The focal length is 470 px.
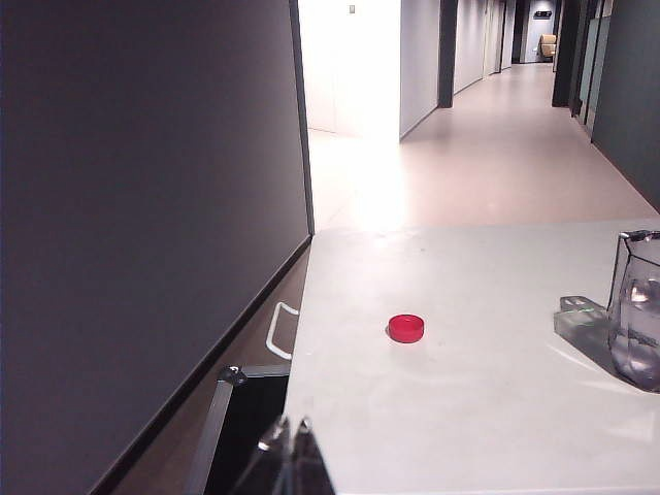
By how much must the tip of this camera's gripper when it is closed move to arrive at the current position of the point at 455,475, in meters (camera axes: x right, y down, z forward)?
(0.082, 0.105, 0.201)

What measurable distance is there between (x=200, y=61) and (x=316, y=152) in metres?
3.58

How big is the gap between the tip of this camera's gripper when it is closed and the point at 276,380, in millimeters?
744

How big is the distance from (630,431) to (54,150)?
3.695 ft

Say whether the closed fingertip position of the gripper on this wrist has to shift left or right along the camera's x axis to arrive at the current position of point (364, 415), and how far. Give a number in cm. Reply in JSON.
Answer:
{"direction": "right", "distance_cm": 2.8}

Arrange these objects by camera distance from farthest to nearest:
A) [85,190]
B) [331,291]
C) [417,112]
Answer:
[417,112], [85,190], [331,291]

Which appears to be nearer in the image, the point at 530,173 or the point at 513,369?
the point at 513,369

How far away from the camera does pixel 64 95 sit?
104.1 centimetres

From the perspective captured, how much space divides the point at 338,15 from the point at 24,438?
206.25 inches

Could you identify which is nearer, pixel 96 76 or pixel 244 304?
pixel 96 76

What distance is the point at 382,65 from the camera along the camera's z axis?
210.46 inches

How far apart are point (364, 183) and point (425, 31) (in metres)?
3.03

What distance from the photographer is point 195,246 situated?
1.60 meters

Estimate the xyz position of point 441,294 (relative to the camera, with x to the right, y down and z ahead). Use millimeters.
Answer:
(112, 50, 510)

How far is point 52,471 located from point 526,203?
325.6cm

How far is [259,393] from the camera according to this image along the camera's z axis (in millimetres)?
800

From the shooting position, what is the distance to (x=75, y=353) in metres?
1.11

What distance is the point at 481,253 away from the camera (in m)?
0.61

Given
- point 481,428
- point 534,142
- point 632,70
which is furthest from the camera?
point 534,142

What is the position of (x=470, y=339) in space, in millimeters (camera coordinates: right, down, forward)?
(121, 84, 430)

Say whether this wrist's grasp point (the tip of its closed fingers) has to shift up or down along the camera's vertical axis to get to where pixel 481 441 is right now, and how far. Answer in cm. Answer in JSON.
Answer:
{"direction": "down", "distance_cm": 9.3}

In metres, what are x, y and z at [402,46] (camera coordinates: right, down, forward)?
(0.719, -2.277, 5.303)

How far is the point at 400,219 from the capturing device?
326.6 centimetres

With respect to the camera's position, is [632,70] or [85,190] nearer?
[85,190]

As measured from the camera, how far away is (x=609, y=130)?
4.38 m

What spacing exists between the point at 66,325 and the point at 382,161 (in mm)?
4048

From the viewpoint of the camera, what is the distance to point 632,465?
0.29m
